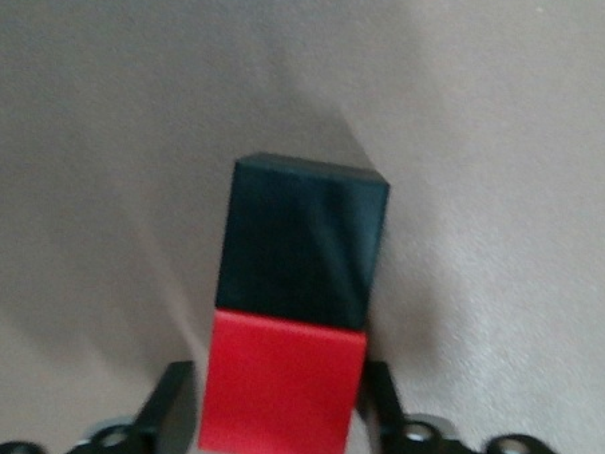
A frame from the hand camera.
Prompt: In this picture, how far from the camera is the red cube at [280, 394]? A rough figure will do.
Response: About 5 in.

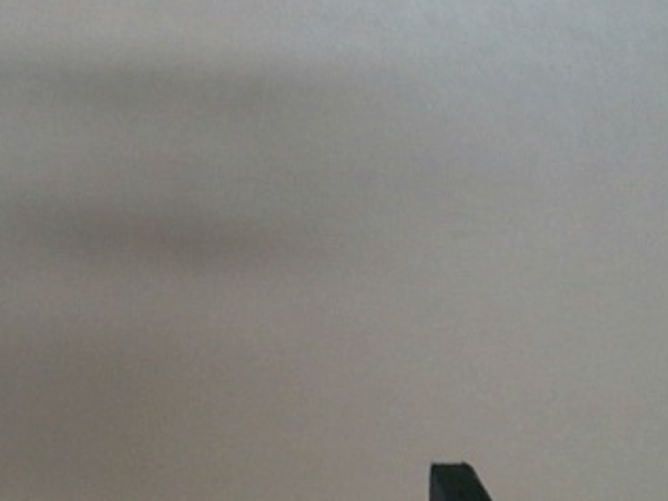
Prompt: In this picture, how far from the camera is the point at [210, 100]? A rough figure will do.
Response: About 20 in.

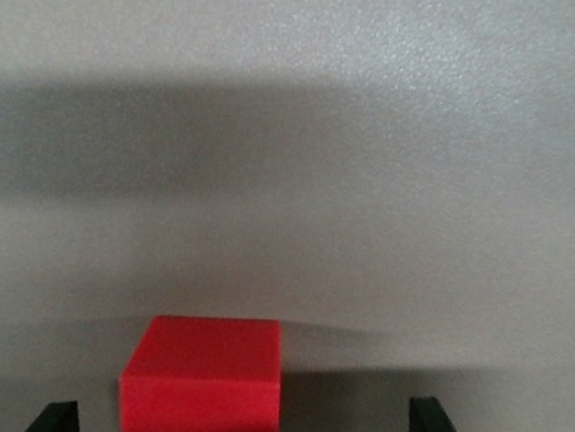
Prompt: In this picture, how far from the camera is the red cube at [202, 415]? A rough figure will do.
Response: About 5 in.

